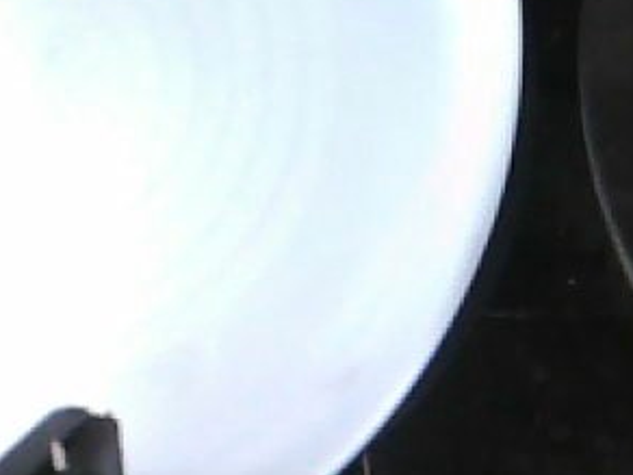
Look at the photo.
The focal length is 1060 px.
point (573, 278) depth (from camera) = 187 millimetres
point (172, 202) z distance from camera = 202 millimetres
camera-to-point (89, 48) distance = 208 millimetres
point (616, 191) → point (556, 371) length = 34 millimetres
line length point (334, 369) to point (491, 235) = 37 millimetres
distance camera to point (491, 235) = 191 millimetres
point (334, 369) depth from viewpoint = 186 millimetres
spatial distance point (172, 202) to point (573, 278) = 75 millimetres
